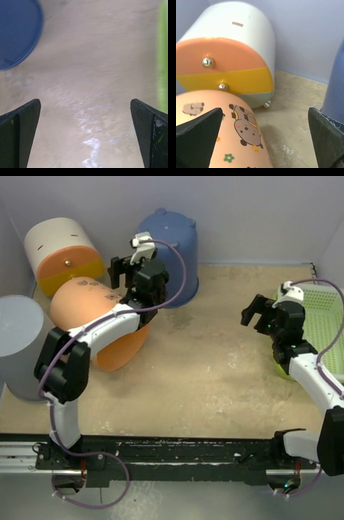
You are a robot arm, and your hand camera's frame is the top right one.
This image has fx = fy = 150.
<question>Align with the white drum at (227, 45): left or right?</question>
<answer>left</answer>
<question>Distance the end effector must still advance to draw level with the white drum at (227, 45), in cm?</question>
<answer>15.3 cm</answer>
